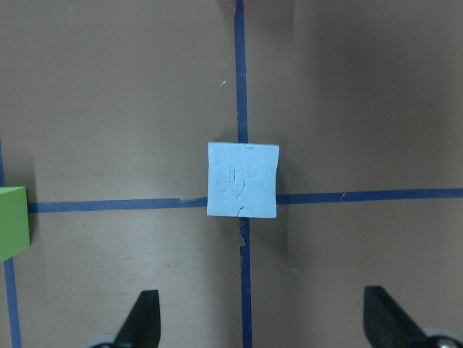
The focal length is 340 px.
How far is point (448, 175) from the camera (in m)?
0.338
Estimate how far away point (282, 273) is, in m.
0.345
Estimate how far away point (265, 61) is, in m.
0.322
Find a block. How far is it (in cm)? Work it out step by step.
Position in the image: (241, 168)
Endpoints: (240, 216), (244, 143)
Size in pixels = √((244 - 240)² + (216 - 143)²) = 73 px
Real size ≈ 6.0 cm
Distance from the camera = focal length × real size / size in pixels = 340 × 6.0 / 73 = 27.9 cm
